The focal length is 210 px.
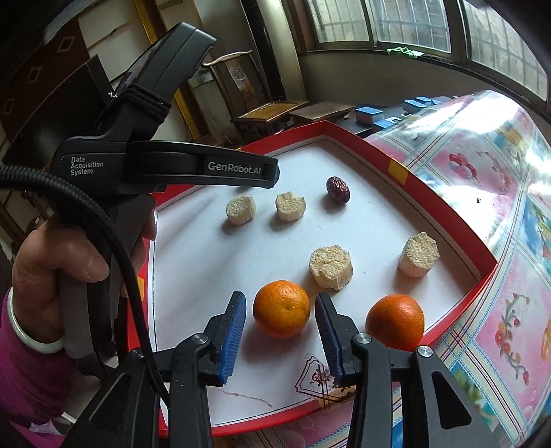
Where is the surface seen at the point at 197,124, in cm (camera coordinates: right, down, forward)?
(-71.1, -106.3, 156.6)

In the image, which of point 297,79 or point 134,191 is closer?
point 134,191

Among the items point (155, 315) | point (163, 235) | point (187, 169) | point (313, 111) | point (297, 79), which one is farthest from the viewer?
point (297, 79)

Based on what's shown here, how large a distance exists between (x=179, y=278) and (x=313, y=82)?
196.6 centimetres

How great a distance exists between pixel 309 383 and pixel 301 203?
133 millimetres

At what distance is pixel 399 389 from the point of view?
0.305 feet

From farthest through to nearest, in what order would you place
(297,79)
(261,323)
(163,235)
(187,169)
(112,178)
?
(297,79)
(163,235)
(261,323)
(187,169)
(112,178)

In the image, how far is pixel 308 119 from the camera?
3.485ft

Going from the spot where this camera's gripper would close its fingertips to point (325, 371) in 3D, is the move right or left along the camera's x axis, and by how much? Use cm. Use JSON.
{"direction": "right", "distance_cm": 2.3}

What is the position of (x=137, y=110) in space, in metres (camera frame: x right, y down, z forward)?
(-0.060, -0.058, 0.063)

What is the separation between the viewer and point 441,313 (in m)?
0.110

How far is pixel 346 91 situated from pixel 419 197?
1.651 m

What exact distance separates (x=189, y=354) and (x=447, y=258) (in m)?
0.185

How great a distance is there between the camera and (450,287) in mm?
119

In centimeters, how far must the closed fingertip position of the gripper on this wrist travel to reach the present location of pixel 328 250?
4.8

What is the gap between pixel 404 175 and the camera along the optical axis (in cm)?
16.3

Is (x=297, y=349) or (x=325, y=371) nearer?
(x=325, y=371)

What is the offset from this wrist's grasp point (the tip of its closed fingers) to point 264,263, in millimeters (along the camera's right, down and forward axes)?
(-11, -23, 32)

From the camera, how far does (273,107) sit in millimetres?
1309

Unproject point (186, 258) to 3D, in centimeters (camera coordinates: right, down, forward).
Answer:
(-8.3, 1.2, 18.1)

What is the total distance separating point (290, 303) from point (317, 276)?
3.0cm

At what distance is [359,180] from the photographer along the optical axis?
0.200m

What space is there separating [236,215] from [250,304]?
0.259 feet

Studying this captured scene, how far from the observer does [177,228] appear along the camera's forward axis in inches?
8.25

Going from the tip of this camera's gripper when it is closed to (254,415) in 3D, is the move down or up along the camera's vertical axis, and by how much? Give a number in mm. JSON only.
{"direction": "down", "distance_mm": 68}

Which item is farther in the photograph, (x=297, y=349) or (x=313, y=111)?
(x=313, y=111)

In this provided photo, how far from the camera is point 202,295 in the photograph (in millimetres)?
156
